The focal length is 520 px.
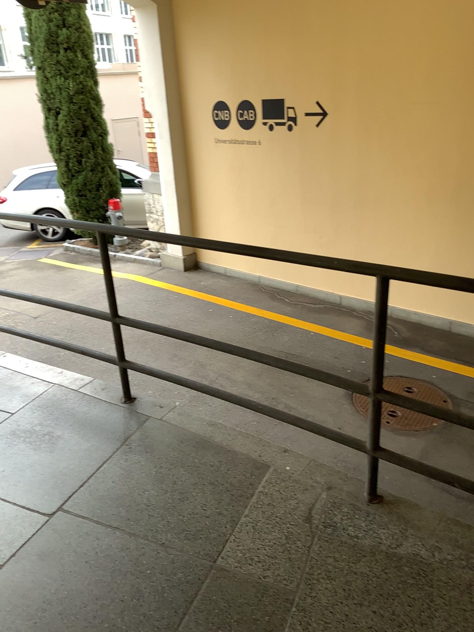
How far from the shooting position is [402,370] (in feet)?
15.1

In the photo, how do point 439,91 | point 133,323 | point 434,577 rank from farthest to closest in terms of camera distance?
point 439,91 > point 133,323 > point 434,577

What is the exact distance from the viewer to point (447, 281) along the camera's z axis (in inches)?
59.6

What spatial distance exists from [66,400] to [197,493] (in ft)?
3.45

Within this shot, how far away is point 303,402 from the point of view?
4.24 meters

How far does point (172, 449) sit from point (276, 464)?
0.47 metres

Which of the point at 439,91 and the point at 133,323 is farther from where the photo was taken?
the point at 439,91

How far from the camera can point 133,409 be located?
2.66 metres

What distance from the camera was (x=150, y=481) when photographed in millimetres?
2152

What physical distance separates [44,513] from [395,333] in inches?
147

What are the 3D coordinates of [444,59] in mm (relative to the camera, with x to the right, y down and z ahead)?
(1813, -2173, 4559)

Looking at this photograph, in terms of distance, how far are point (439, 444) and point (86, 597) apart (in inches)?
103

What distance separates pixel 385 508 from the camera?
1939mm

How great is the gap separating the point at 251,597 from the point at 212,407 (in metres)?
1.62

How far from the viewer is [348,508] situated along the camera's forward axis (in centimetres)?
195

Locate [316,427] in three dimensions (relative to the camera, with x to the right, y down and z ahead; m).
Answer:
(0.30, 0.44, 1.95)

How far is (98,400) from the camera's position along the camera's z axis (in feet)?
9.04

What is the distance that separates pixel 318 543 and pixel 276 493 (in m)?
0.28

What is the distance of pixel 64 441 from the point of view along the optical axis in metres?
2.43

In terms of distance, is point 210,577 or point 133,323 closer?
point 210,577

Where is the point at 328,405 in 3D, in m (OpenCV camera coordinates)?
(0.74, 0.77, 4.20)

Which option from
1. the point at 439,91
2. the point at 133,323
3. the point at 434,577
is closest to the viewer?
the point at 434,577
